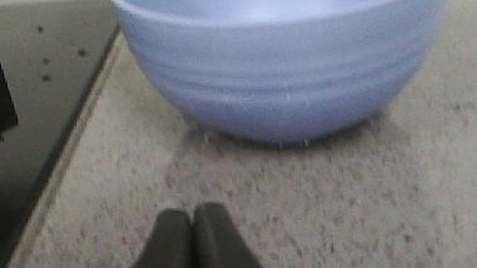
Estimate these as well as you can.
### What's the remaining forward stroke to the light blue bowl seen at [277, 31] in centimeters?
10.5 centimeters.

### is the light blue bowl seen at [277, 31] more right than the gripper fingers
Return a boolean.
True

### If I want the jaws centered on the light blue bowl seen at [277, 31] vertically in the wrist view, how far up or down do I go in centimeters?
Up by 1.3 centimeters.

